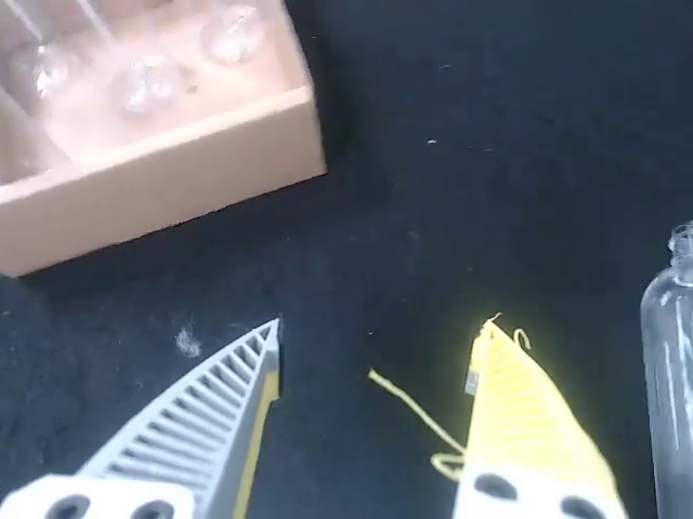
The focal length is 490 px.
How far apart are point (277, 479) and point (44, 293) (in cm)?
14.1

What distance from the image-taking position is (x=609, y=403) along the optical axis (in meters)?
0.18

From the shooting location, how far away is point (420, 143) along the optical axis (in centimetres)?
24.3

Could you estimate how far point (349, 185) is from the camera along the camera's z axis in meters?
0.24

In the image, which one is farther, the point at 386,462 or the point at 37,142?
the point at 37,142

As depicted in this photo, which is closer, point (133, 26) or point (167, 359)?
point (167, 359)

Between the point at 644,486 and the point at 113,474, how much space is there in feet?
0.59

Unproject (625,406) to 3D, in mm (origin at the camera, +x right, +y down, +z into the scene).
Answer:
(108, 57, 184)

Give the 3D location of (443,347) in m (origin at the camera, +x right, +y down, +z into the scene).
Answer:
(0.045, 0.039, 0.201)

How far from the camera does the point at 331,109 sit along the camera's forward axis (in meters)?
0.26

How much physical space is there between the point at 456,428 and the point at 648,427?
68mm

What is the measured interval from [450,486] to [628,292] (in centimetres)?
10.5

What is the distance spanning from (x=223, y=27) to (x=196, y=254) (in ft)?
0.46

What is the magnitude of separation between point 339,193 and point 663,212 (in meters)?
0.14

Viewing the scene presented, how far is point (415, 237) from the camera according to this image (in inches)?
8.76

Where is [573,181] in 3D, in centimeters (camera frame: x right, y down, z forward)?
(10.9, -3.2, 22.4)

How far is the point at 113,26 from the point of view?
10.80 inches

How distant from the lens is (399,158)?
0.24m

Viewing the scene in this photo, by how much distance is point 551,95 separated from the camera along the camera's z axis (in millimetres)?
245

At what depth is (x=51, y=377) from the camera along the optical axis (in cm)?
21.6

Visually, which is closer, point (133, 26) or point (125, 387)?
point (125, 387)
